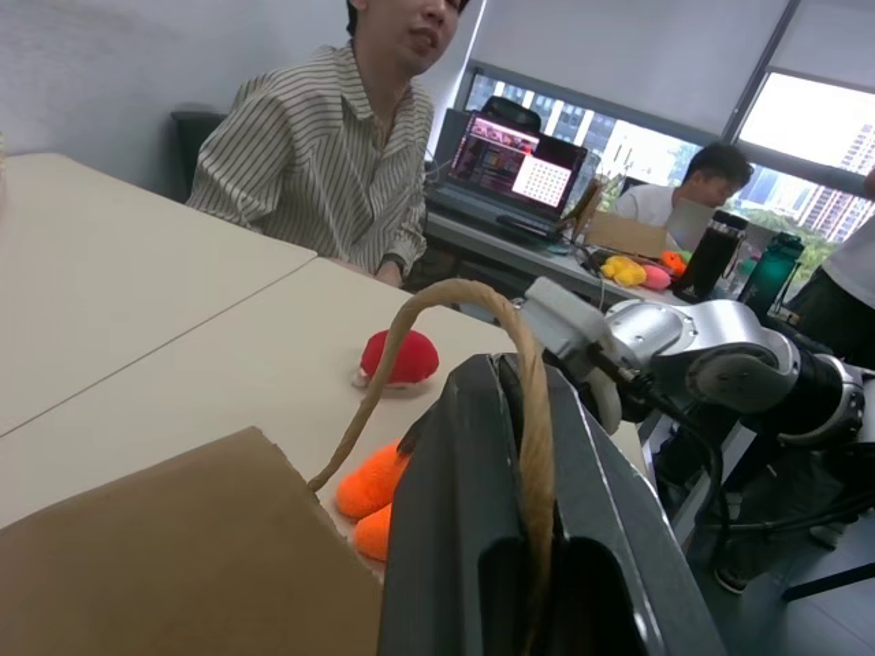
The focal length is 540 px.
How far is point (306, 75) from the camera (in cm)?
85.0
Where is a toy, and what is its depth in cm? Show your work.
Location: (618, 267)
Opposite edges: (606, 261), (643, 281)
Size in pixels = sqrt((643 - 606)**2 + (281 - 261)**2) = 42 px
True size ~ 9.5 cm
Depth = focal length * true size / size in pixels = 540 * 9.5 / 42 = 122.1 cm
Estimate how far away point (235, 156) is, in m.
0.816
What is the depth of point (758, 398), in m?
0.359
